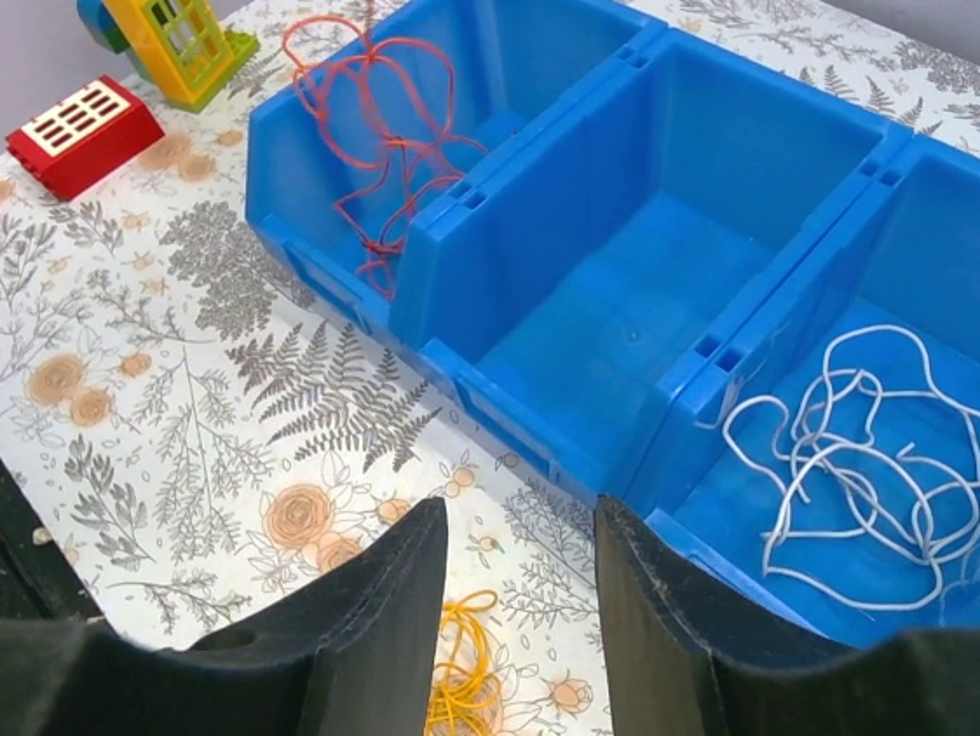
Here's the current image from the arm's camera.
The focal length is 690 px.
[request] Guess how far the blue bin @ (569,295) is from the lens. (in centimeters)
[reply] Around 45.0 centimeters
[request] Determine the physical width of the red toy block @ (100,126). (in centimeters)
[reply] Around 6.7 centimeters
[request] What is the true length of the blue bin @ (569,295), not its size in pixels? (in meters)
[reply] Around 0.247 meters
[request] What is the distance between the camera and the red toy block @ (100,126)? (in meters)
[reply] Around 0.534 meters
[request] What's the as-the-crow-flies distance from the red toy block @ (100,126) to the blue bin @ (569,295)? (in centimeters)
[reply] Around 40.3 centimeters
